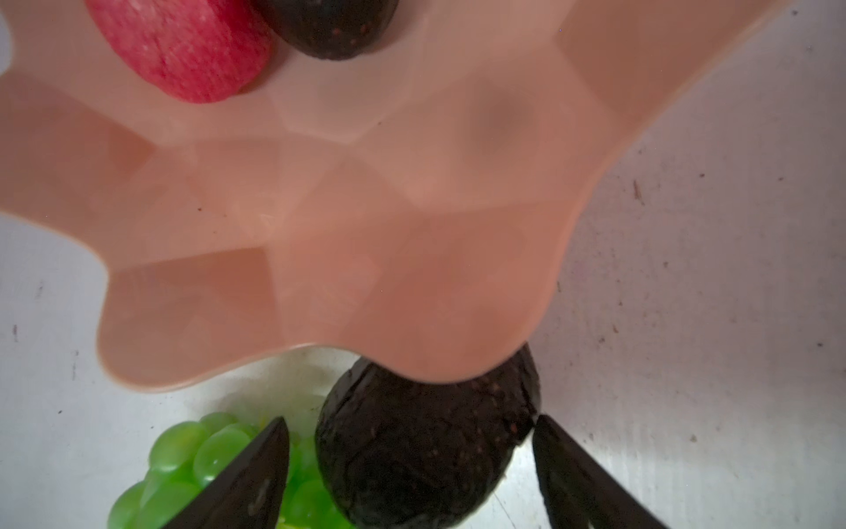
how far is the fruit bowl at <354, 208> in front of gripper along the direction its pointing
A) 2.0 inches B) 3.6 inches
A)
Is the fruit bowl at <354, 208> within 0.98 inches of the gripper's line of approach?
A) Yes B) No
B)
